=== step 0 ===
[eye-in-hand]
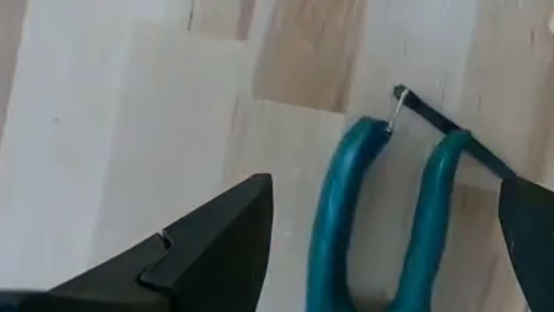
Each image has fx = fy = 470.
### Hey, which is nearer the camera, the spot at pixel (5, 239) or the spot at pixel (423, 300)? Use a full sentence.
Comparing the spot at pixel (5, 239) with the spot at pixel (423, 300), the nearer to the camera is the spot at pixel (423, 300).

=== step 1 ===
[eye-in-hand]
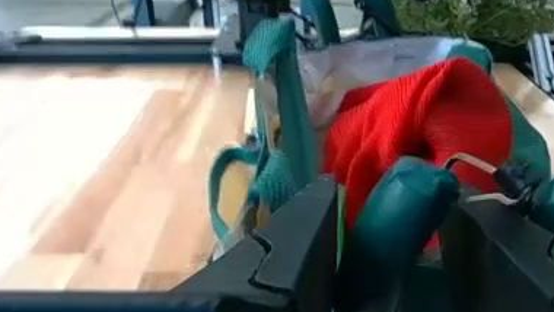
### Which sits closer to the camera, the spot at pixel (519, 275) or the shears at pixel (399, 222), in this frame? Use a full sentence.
Comparing how far the spot at pixel (519, 275) and the shears at pixel (399, 222) are from the camera, the nearer is the spot at pixel (519, 275).

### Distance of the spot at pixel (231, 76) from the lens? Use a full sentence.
The spot at pixel (231, 76) lies at roughly 0.639 m from the camera.

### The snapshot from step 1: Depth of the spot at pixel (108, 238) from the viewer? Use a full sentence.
Measured from the camera, the spot at pixel (108, 238) is 0.355 m away.

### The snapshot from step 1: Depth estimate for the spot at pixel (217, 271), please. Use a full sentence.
The camera is separated from the spot at pixel (217, 271) by 0.067 m.

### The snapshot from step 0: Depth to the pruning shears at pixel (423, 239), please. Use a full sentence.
The camera is separated from the pruning shears at pixel (423, 239) by 0.172 m.

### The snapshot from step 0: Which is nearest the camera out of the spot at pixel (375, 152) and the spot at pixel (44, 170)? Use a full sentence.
For the spot at pixel (375, 152) versus the spot at pixel (44, 170), closer to the camera is the spot at pixel (375, 152).

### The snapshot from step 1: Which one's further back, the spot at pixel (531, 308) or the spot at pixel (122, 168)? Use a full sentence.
Ranking the spot at pixel (531, 308) and the spot at pixel (122, 168) by depth, the farther comes out as the spot at pixel (122, 168).

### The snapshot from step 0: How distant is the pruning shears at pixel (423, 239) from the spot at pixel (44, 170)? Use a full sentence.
The estimated distance from the pruning shears at pixel (423, 239) to the spot at pixel (44, 170) is 0.153 m.

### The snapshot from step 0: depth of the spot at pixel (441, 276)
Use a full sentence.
In camera coordinates, the spot at pixel (441, 276) has a depth of 0.186 m.

